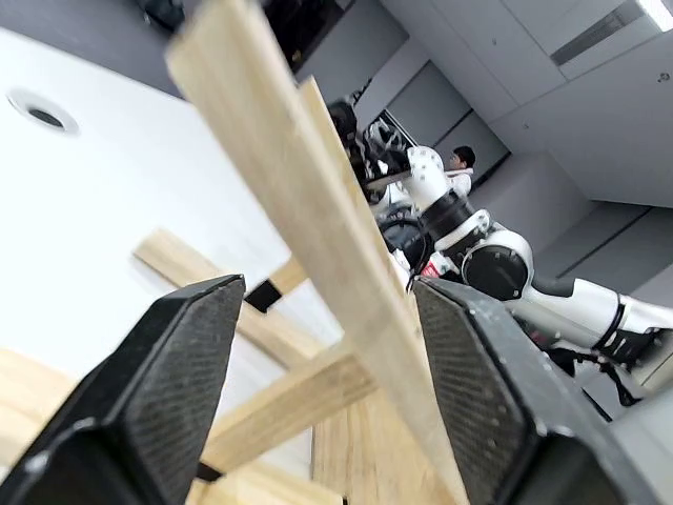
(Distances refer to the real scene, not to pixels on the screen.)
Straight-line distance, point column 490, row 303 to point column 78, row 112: 45 centimetres.
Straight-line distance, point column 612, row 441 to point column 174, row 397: 9 centimetres.
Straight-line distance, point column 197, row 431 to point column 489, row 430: 7 centimetres.
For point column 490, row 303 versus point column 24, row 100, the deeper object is point column 24, row 100.
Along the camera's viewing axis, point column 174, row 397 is 6 centimetres out.
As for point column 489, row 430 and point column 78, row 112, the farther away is point column 78, row 112.
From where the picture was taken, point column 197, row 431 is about 7 centimetres away.
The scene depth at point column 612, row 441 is 7 centimetres.
